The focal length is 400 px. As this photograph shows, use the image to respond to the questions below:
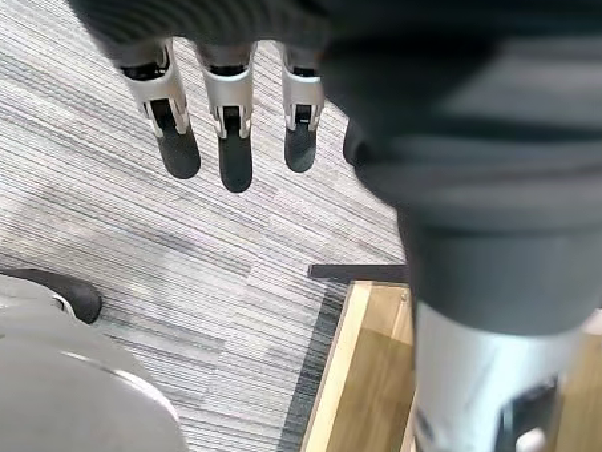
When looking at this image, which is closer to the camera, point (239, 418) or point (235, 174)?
point (235, 174)

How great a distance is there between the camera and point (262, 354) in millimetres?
628

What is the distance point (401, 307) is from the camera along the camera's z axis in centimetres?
60.5

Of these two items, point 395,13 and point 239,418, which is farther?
point 239,418

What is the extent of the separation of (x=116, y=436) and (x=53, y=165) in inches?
18.37

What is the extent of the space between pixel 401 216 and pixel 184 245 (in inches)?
21.36

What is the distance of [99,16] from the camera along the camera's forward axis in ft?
0.259

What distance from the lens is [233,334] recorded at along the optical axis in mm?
606

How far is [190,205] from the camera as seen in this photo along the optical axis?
584mm

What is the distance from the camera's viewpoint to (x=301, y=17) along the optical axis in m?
0.064

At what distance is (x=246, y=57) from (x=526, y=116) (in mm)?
102

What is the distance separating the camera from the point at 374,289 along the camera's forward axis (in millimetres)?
597

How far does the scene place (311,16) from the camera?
6.2 centimetres

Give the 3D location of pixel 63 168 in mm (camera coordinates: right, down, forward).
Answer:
(-311, -75, 505)

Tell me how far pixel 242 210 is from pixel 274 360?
0.245 metres

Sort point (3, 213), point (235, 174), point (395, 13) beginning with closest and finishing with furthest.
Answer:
point (395, 13)
point (235, 174)
point (3, 213)

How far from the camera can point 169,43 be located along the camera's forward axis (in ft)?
0.372

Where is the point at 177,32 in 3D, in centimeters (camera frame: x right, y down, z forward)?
(-2.6, -4.0, 8.2)

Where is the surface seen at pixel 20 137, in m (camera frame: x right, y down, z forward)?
(-0.353, -0.111, 0.484)

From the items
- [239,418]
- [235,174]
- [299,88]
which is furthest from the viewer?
[239,418]

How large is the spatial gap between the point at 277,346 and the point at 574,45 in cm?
63.4

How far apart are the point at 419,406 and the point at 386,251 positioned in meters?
0.682

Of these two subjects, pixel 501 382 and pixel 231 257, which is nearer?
pixel 501 382
